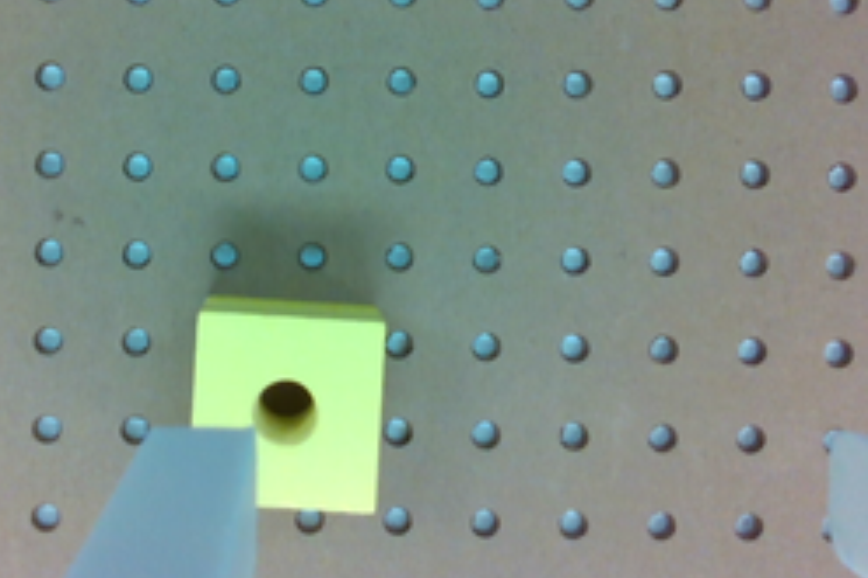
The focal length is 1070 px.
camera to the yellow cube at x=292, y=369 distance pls 27.9 centimetres.
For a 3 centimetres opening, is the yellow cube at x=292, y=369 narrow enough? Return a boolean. False
